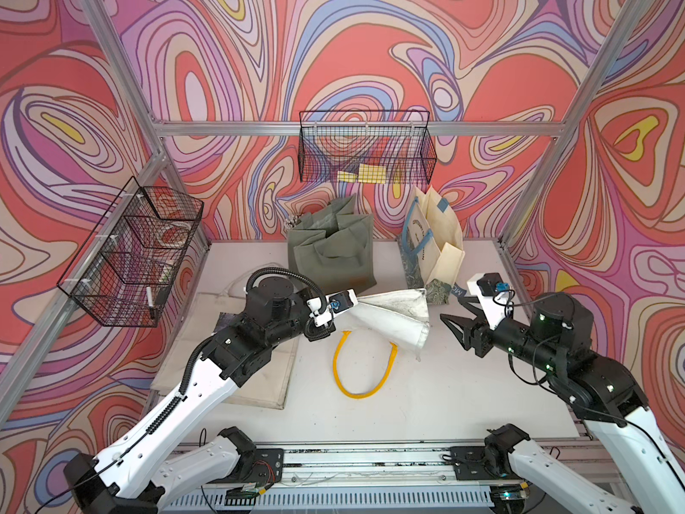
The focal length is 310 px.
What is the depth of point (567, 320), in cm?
42.1
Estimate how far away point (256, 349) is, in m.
0.488
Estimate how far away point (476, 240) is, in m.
1.258
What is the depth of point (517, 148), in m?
0.987
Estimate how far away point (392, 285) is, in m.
1.082
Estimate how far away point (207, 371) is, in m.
0.465
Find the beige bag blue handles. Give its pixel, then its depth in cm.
(431, 249), 92.1 cm
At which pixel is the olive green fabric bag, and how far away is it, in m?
(330, 244), 0.843 m
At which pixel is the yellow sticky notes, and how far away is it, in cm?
(372, 173), 93.6 cm
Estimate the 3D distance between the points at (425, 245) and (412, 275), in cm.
17.5
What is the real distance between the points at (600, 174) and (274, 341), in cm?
90.5
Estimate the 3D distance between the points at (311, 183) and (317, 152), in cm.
11.5
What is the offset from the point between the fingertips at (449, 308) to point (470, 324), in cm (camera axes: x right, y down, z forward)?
0.7, 1.7, -8.7
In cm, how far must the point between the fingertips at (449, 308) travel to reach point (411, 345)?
11.6
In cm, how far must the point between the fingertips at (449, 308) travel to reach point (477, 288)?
11.8
